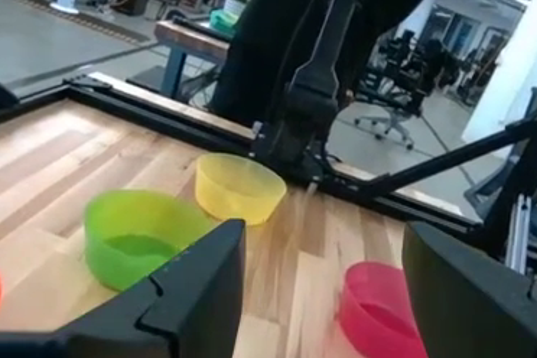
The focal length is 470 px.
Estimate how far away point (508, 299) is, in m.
0.069
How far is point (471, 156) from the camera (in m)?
0.715
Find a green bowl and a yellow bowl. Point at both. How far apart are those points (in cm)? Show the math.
Green bowl: at (145, 224), depth ~ 47.8 cm
Yellow bowl: at (221, 188), depth ~ 55.5 cm
Offset across the image ~ 7.5 cm
Depth offset = 55.5 - 47.8 = 7.7 cm
Distance = sqrt(offset across the image**2 + depth offset**2) = sqrt(7.5**2 + 7.7**2) = 10.7 cm
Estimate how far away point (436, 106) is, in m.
5.200
